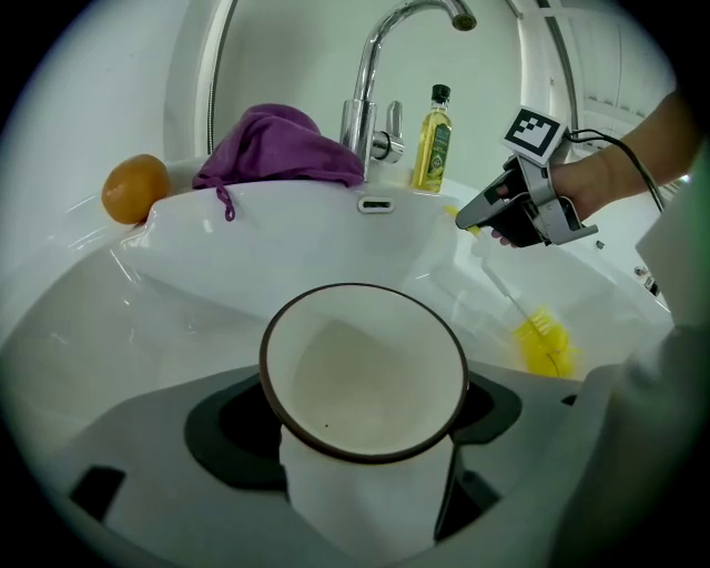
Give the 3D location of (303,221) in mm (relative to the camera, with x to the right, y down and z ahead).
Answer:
(-52, -60, 155)

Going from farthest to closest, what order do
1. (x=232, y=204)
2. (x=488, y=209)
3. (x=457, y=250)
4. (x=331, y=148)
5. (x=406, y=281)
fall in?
(x=457, y=250) > (x=406, y=281) > (x=488, y=209) > (x=331, y=148) > (x=232, y=204)

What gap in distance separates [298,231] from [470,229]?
22.8cm

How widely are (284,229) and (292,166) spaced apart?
59 mm

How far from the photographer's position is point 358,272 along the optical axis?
212 millimetres

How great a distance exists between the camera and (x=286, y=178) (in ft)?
0.453

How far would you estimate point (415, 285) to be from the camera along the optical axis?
0.878ft

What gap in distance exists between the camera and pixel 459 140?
18.47 inches

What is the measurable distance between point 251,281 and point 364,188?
155 millimetres

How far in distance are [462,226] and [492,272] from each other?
0.154m

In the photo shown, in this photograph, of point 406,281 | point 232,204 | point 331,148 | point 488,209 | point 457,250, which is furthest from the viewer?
point 457,250

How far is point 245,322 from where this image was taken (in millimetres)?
155

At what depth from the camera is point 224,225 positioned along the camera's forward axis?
0.118 meters

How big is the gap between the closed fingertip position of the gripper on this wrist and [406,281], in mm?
182

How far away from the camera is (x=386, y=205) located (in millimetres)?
198

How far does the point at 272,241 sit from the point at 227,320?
0.307 feet

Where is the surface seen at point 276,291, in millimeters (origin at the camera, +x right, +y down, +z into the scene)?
(-84, 9, 166)

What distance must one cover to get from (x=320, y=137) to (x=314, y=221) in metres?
0.085

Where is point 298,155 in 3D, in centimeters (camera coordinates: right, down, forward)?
(-5.3, -11.6, 12.7)

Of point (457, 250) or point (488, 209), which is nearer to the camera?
point (488, 209)

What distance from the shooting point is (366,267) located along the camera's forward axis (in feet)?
0.708

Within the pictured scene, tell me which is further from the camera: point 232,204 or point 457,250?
point 457,250

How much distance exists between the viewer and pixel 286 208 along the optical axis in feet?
0.465

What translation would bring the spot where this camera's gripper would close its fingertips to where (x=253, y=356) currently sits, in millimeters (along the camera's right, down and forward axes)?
(-110, 20, 33)

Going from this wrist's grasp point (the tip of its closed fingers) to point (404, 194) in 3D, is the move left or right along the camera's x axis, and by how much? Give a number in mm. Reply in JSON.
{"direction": "right", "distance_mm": 56}

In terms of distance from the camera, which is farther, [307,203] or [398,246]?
[398,246]
